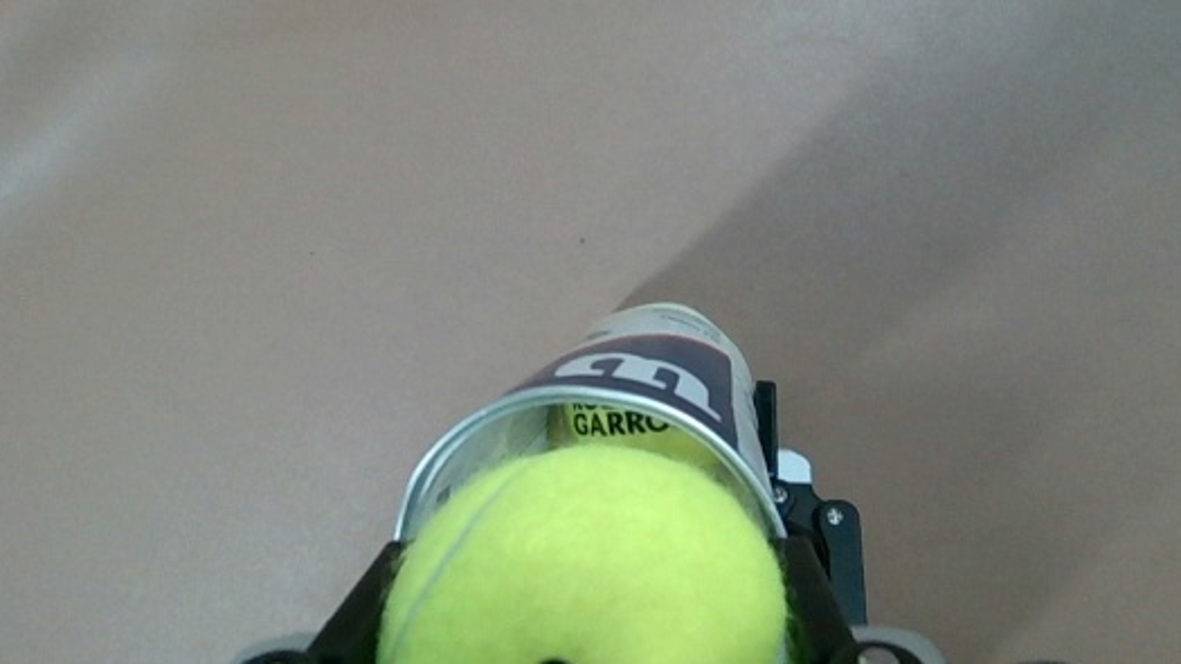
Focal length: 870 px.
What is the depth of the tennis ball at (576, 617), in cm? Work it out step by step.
True size ≈ 5.6 cm
Endpoints: (383, 617), (786, 617)
Size in the image = 786 − 383 = 403 px
Distance from the camera = focal length × true size ÷ size in the image = 870 × 5.6 ÷ 403 = 12.1 cm
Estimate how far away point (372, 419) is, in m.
0.375
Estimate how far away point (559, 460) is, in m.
0.131
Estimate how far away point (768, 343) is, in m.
0.364
